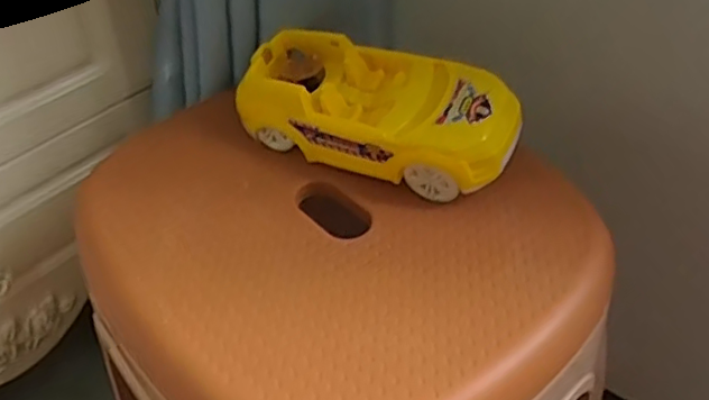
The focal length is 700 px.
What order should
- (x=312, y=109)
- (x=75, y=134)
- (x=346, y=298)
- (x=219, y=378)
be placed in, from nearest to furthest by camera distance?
(x=219, y=378) < (x=346, y=298) < (x=312, y=109) < (x=75, y=134)

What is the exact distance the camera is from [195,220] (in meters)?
0.432

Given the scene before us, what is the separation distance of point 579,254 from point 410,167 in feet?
0.372

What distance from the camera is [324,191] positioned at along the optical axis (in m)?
0.462

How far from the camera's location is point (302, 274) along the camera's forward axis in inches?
16.04

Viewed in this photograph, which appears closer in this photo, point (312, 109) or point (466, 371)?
point (466, 371)

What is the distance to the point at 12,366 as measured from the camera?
0.604m

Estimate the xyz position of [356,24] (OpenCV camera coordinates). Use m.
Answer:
(0.001, -0.144, 0.574)

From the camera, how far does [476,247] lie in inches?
16.43

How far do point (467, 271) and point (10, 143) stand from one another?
34.7 centimetres

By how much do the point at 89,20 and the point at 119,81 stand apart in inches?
2.25

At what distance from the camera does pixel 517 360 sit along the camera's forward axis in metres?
0.362

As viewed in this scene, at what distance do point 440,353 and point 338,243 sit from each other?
0.101 metres

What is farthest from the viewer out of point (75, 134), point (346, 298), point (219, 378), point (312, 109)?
point (75, 134)

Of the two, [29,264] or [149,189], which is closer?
[149,189]

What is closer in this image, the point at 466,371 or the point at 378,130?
the point at 466,371

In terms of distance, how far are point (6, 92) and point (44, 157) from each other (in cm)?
6.3

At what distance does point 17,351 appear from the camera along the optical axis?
0.599m

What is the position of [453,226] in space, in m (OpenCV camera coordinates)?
(0.061, 0.016, 0.432)

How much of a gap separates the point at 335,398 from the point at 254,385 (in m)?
0.042

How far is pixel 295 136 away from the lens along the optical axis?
1.528 feet

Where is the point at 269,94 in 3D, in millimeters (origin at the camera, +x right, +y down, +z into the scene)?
(-56, -69, 459)

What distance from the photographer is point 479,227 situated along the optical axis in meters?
0.430
